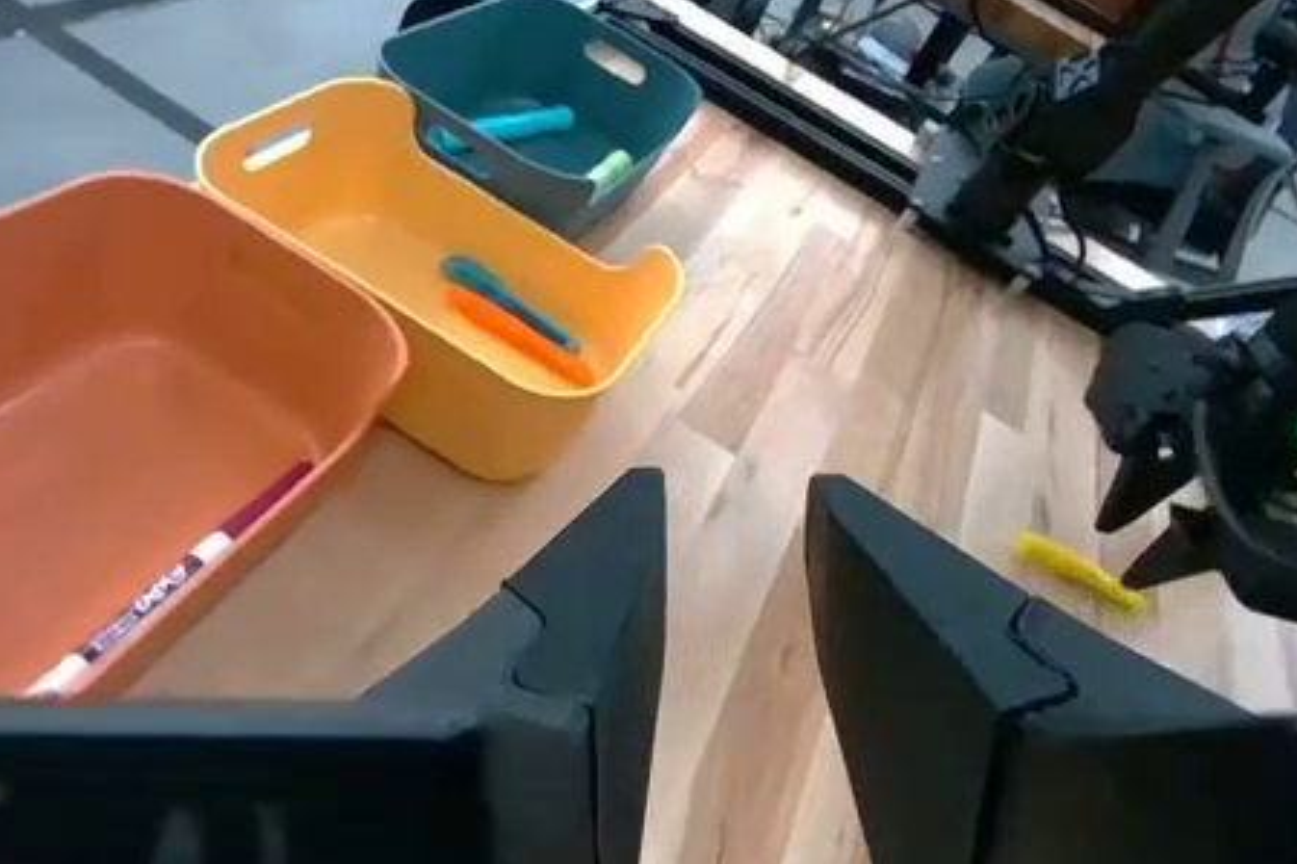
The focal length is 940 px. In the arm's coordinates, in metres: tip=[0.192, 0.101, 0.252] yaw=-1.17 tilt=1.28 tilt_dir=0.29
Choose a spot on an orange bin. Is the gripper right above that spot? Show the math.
Orange bin: at (47, 388)
Spot straight below the gripper: below the picture
Gap right in the picture ~ -0.190 m
Gap up in the picture ~ 0.209 m
Picture right, in the arm's axes = (cos(yaw), sin(yaw)) = (cos(-1.17), sin(-1.17)) = (0.390, -0.921)
Picture up, in the arm's axes = (-sin(yaw), cos(yaw)) = (0.921, 0.390)
Move = gap right * picture right + gap up * picture up = -0.190 * (0.390, -0.921) + 0.209 * (0.921, 0.390) = (0.118, 0.257) m
Target = tip + move = (0.192, 0.101) + (0.118, 0.257) = (0.310, 0.358) m
Length of the move = sqrt(0.118**2 + 0.257**2) = 0.283 m
Lined up (within 0.02 m)? 0.283 >= 0.02, so no
